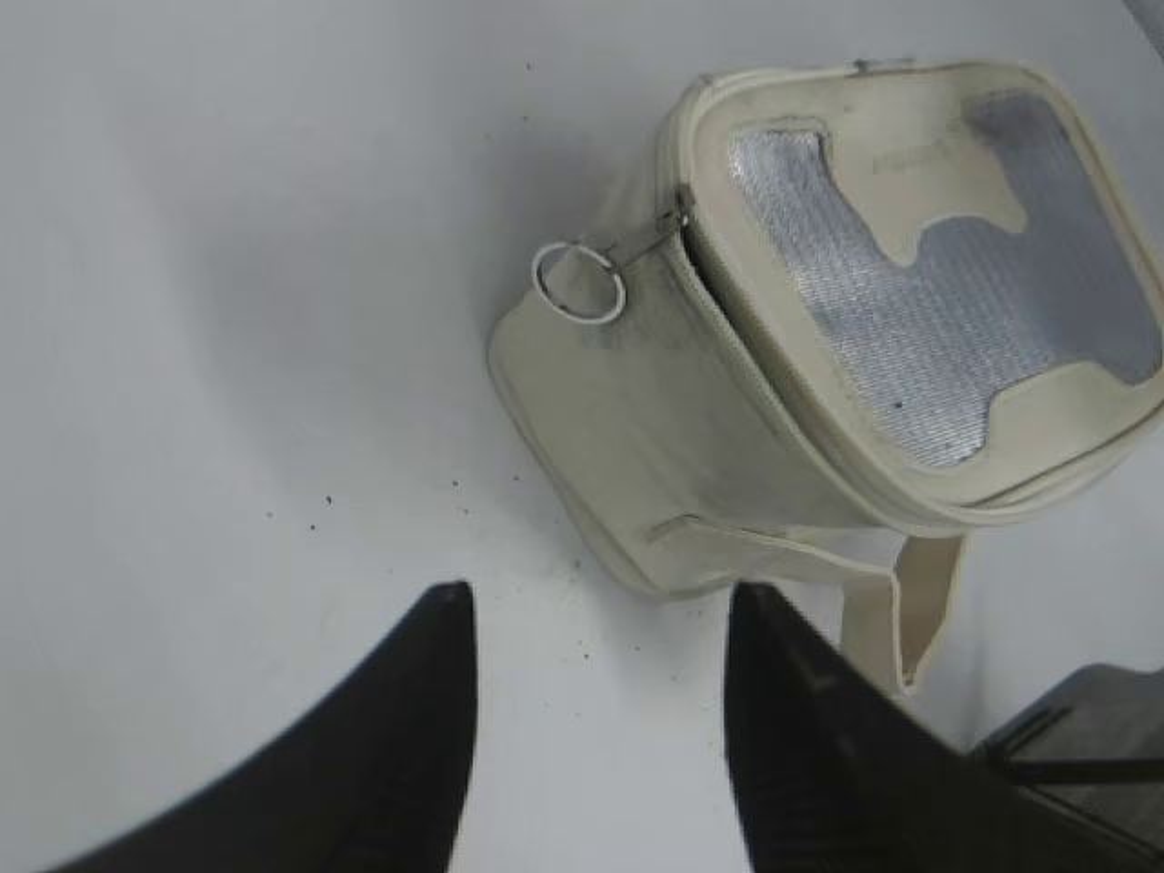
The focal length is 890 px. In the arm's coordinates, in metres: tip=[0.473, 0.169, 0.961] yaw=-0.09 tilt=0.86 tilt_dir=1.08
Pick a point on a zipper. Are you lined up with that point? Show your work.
Zipper: pixel (684, 217)
Where the gripper would land, going straight down: (337, 726)
Gap right in the image ≈ 0.051 m
Gap up in the image ≈ 0.119 m
Image right, in the arm's axes = (cos(yaw), sin(yaw)) = (cos(-0.09), sin(-0.09)) = (0.996, -0.090)
Image up, in the arm's axes = (-sin(yaw), cos(yaw)) = (0.090, 0.996)
Move = gap right · image right + gap up · image up = 0.051 · (0.996, -0.090) + 0.119 · (0.090, 0.996) = (0.062, 0.114) m
Goal = tip + move = (0.473, 0.169) + (0.062, 0.114) = (0.535, 0.283) m
Distance to move = √(0.062² + 0.114²) = 0.130 m
Lined up (within 0.02 m)? 0.130 ≥ 0.02, so no
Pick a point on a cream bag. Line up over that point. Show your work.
Cream bag: pixel (764, 417)
Where the gripper would land, going straight down: (337, 726)
Gap right in the image ≈ 0.077 m
Gap up in the image ≈ 0.070 m
Image right, in the arm's axes = (cos(yaw), sin(yaw)) = (cos(-0.09), sin(-0.09)) = (0.996, -0.090)
Image up, in the arm's axes = (-sin(yaw), cos(yaw)) = (0.090, 0.996)
Move = gap right · image right + gap up · image up = 0.077 · (0.996, -0.090) + 0.070 · (0.090, 0.996) = (0.083, 0.063) m
Goal = tip + move = (0.473, 0.169) + (0.083, 0.063) = (0.556, 0.232) m
Distance to move = √(0.083² + 0.063²) = 0.104 m
Lined up before the move (within 0.02 m)? 0.104 ≥ 0.02, so no
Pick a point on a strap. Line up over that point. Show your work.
Strap: pixel (919, 610)
Where the gripper would land, going straight down: (337, 726)
Gap right in the image ≈ 0.183 m
Gap up in the image ≈ 0.041 m
Image right, in the arm's axes = (cos(yaw), sin(yaw)) = (cos(-0.09), sin(-0.09)) = (0.996, -0.090)
Image up, in the arm's axes = (-sin(yaw), cos(yaw)) = (0.090, 0.996)
Move = gap right · image right + gap up · image up = 0.183 · (0.996, -0.090) + 0.041 · (0.090, 0.996) = (0.186, 0.024) m
Goal = tip + move = (0.473, 0.169) + (0.186, 0.024) = (0.659, 0.193) m
Distance to move = √(0.186² + 0.024²) = 0.188 m
Lined up before the move (within 0.02 m)? 0.188 ≥ 0.02, so no
